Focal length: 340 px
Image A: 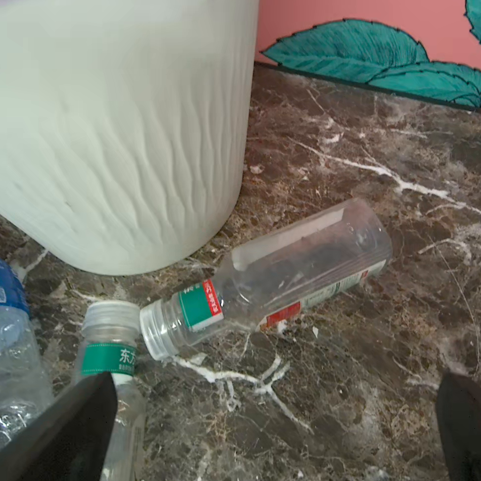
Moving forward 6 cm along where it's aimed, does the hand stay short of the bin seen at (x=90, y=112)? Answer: Yes
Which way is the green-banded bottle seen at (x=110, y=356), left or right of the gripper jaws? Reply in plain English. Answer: I'd say left.
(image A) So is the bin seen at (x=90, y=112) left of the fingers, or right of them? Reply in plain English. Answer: Left!
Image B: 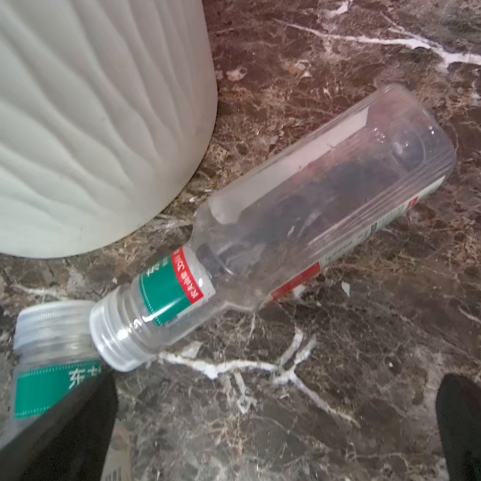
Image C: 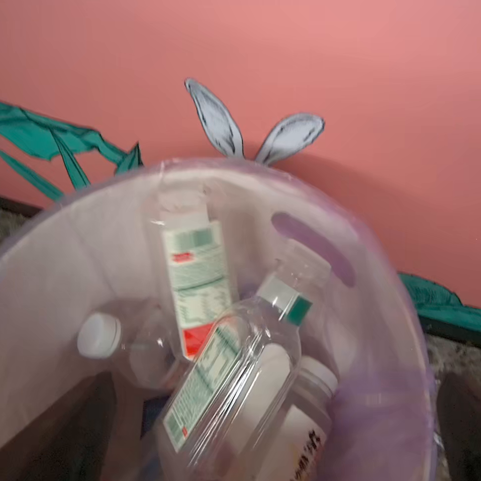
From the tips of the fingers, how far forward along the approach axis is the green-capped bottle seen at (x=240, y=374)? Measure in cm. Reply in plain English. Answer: I'd say 8.6 cm.
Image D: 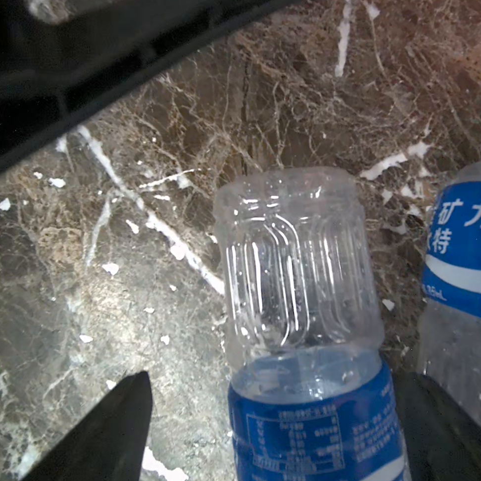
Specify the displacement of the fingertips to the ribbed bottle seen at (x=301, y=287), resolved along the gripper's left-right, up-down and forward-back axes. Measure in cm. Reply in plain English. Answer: Go 1.1 cm right, 0.8 cm up and 3.2 cm forward.
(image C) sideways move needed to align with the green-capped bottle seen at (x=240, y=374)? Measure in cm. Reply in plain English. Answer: 1.9 cm left to line up with the green-capped bottle seen at (x=240, y=374).
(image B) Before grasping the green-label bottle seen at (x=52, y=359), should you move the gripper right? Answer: No
